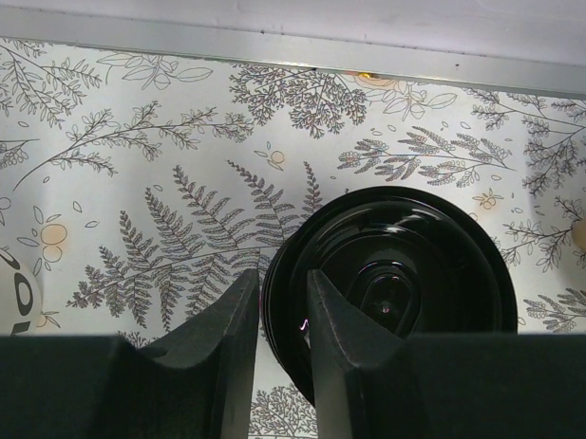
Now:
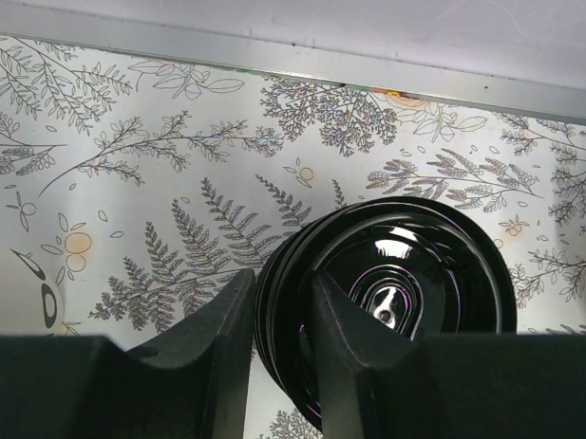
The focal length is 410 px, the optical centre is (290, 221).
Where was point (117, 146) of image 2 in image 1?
[89, 138]
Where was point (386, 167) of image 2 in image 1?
[356, 147]
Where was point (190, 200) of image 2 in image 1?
[163, 188]
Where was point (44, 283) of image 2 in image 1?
[17, 273]
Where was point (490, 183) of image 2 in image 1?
[462, 158]
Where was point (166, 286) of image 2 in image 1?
[142, 273]
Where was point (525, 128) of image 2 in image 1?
[496, 102]
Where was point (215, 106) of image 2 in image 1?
[184, 95]
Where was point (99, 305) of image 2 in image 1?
[76, 294]
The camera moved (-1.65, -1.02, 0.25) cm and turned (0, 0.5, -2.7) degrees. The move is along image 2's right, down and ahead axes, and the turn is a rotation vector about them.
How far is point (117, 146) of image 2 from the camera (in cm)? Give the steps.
Match in image 1: (89, 138)
Lens distortion: small
With the camera's turn undone = (89, 138) rotated by (0, -0.5, 2.7) degrees = (89, 128)
Parallax in x = 89 - 117 = -28 px
Pixels from centre = 89 - 290 = -201 px
Depth = (focal length * move right - pixels from centre * move ahead) / parallax = (410 * (-1.65) - (-201) * 0.25) / (-28) = (-676.5 - (-50.25)) / (-28) = -626.25 / (-28) = 22.4 cm
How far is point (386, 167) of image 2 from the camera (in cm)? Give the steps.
Match in image 1: (356, 147)
Lens distortion: small
With the camera's turn undone = (356, 147) rotated by (0, -0.5, 2.7) degrees = (356, 150)
Parallax in x = 356 - 386 = -30 px
Pixels from centre = 356 - 290 = 66 px
Depth = (focal length * move right - pixels from centre * move ahead) / parallax = (410 * (-1.65) - 66 * 0.25) / (-30) = (-676.5 - 16.5) / (-30) = -693 / (-30) = 23.1 cm
